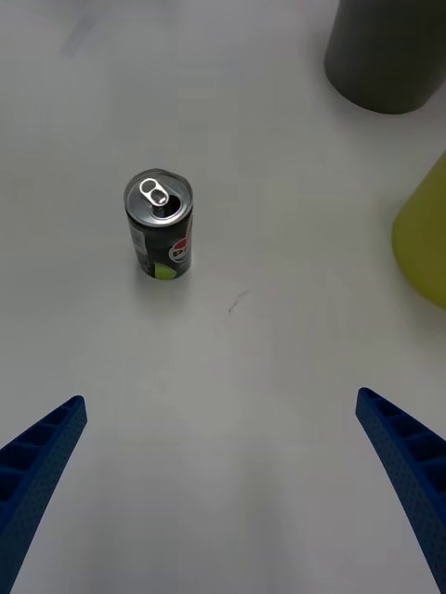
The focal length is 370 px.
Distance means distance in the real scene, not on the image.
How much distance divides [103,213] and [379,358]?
310mm

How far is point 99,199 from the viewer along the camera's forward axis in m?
0.378

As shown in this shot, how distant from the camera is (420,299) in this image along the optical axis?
0.378 metres

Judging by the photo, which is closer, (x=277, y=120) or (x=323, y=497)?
(x=323, y=497)

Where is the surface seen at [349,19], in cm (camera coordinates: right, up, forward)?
(15.0, 32.2, 41.5)

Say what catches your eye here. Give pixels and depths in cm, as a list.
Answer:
- can [159,225]: 26.5 cm

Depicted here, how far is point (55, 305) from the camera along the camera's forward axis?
332mm

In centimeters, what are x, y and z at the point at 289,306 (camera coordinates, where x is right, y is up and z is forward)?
(6.9, -0.7, 35.9)

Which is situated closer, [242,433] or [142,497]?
[142,497]

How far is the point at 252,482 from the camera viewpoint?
29.8 centimetres

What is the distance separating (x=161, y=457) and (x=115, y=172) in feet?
0.952

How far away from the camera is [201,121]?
0.431 m

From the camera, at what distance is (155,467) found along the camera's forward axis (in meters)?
0.293

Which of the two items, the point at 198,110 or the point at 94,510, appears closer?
the point at 94,510

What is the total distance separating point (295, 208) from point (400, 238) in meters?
0.115

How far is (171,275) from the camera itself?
34.4cm

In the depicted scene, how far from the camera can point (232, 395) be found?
0.321m

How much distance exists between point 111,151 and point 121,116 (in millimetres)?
53
